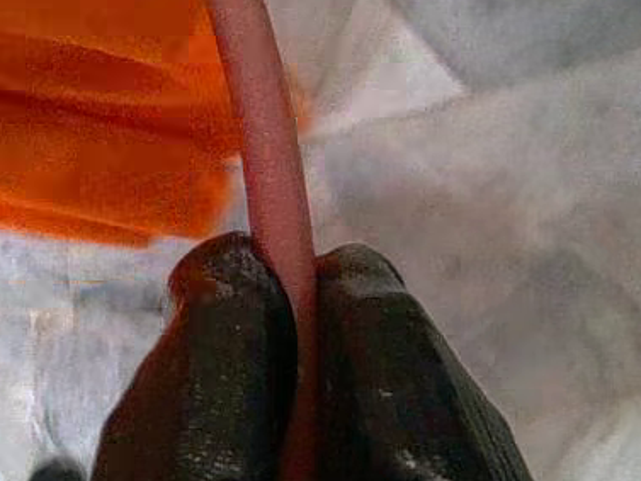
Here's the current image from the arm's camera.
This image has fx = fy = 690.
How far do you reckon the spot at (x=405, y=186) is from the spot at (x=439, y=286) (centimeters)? 11
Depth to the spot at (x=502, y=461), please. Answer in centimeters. 7
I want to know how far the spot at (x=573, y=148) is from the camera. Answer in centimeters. 70
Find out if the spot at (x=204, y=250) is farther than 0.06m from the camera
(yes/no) yes
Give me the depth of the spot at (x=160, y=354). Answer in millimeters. 72
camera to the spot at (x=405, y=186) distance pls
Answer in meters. 0.71
